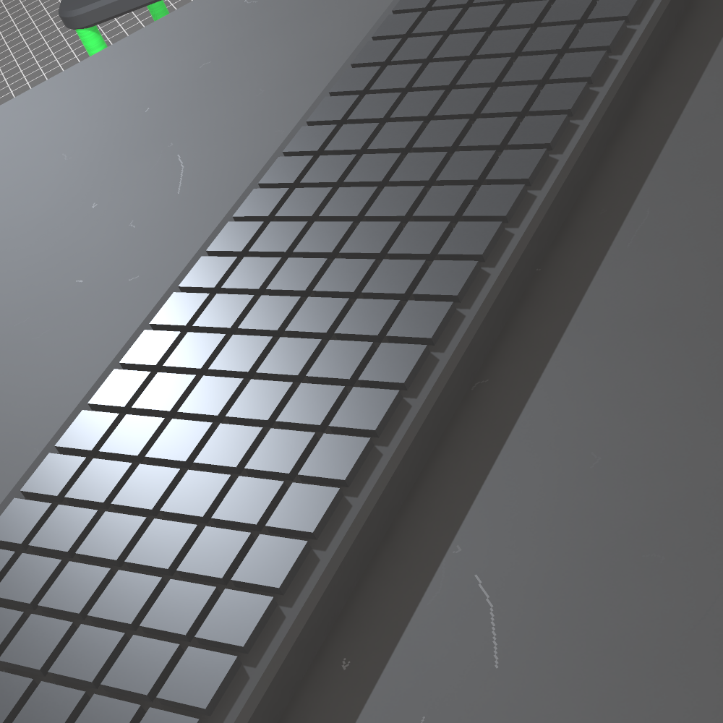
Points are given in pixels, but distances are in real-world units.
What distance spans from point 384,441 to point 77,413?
0.387 ft

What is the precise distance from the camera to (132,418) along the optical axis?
471 millimetres

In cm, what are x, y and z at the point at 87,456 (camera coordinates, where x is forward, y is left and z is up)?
(46.9, 8.5, -2.9)

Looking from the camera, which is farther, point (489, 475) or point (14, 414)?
point (14, 414)

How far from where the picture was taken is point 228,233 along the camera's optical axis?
0.533 meters

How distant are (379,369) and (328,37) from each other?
0.858 ft

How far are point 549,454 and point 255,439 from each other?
86mm

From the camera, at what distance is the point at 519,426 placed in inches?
16.87

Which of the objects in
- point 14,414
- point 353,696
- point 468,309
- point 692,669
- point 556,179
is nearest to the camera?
point 692,669

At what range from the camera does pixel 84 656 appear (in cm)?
39.8

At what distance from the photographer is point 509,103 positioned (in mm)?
529

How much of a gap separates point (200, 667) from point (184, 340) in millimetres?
141

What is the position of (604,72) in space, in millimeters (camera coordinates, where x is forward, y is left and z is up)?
(527, -84, 100)

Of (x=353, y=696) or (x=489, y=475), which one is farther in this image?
(x=489, y=475)

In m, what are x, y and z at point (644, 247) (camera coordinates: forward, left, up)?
(0.469, -0.087, 0.035)

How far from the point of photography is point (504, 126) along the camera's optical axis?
20.43 inches

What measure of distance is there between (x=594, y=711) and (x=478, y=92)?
26.3 centimetres

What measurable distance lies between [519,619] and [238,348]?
0.145 meters

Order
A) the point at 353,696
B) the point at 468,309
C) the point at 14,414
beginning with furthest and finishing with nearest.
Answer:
1. the point at 14,414
2. the point at 468,309
3. the point at 353,696

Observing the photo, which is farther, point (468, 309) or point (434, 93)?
point (434, 93)

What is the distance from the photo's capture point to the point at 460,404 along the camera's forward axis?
1.461 feet

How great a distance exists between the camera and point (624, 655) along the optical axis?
1.168 feet

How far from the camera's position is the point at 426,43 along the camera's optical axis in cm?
58.6
